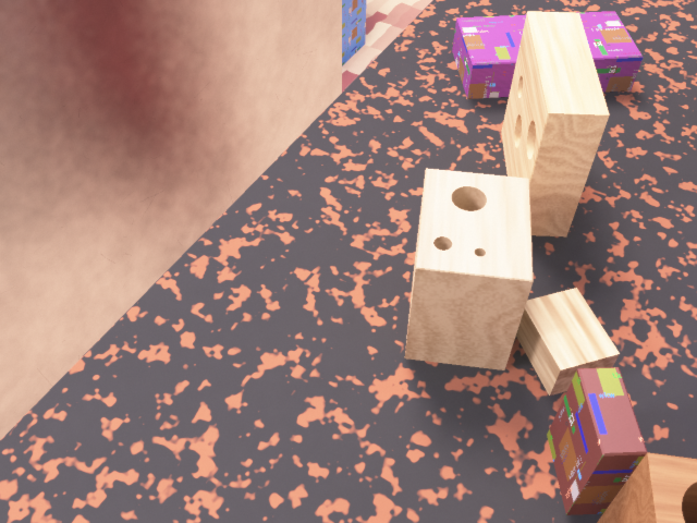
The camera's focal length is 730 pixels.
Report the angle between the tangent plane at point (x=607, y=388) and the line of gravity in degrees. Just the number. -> 90
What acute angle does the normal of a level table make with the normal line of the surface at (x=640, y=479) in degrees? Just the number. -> 90
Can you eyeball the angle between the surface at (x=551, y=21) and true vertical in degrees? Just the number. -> 90
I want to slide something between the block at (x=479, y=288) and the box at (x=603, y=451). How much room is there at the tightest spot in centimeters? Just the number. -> 3.9
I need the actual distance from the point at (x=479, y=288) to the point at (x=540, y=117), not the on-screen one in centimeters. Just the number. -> 11.0
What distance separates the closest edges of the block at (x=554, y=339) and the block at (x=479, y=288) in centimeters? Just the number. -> 0.4
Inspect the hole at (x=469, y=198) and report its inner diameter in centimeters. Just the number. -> 1.7
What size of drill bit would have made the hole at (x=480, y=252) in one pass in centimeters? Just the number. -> 0.5
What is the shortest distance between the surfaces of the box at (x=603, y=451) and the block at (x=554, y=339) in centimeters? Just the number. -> 2.1
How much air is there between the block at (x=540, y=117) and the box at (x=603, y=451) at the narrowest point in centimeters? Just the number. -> 12.7
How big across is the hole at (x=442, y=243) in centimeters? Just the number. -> 0.8
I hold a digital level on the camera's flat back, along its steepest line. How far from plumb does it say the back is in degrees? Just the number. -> 50
